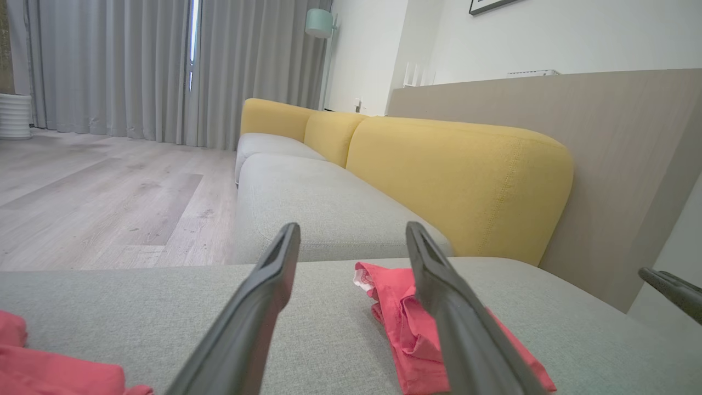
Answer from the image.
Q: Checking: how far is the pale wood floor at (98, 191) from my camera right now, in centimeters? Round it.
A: 139 cm, roughly.
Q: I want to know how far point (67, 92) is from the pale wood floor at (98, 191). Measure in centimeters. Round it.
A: 210 cm or so.
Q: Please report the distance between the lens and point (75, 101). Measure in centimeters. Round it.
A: The camera is 254 cm from point (75, 101).
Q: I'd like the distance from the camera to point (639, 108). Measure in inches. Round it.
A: Close to 26 in.
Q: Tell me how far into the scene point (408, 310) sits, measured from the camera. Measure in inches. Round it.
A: Roughly 9 in from the viewpoint.
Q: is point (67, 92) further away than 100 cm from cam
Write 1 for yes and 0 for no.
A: 1
